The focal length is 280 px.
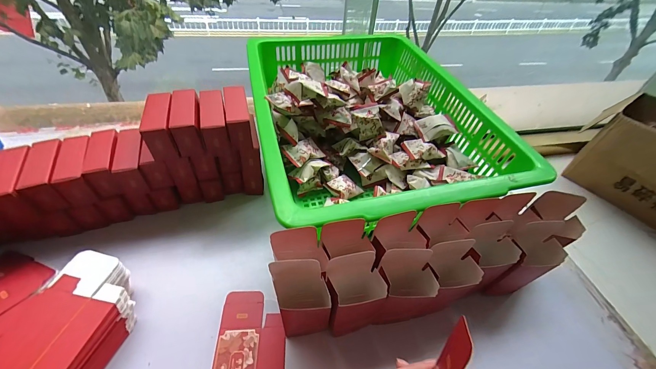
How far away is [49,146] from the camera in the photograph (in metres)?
0.382

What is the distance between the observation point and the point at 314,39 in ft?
2.060

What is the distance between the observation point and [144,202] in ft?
1.366

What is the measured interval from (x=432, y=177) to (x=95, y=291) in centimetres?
47.3

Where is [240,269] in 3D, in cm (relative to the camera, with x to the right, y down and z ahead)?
(-12.2, 11.8, 38.6)

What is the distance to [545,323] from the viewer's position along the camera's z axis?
392 millimetres

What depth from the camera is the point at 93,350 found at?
27.3 cm

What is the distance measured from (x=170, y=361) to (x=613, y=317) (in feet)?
1.906

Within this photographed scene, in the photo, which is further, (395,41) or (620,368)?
(395,41)

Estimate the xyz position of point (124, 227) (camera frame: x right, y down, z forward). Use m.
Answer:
(-0.314, 0.067, 0.426)

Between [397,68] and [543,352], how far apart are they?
0.614 metres

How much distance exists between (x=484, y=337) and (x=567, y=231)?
202 millimetres

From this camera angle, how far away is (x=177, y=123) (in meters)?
0.354

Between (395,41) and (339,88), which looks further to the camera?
(395,41)

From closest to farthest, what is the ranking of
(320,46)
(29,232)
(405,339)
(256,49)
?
(405,339), (29,232), (256,49), (320,46)

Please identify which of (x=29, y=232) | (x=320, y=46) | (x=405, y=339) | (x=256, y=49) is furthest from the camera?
(x=320, y=46)

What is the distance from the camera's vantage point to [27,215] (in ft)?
1.184

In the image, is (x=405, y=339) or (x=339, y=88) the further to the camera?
(x=339, y=88)

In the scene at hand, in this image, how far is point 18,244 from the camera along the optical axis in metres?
0.383

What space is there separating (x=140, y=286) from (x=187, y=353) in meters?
0.114

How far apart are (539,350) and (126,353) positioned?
528mm

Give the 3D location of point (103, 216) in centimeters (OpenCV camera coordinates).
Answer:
(-33.3, 4.7, 40.8)

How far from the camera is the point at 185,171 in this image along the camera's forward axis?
403mm
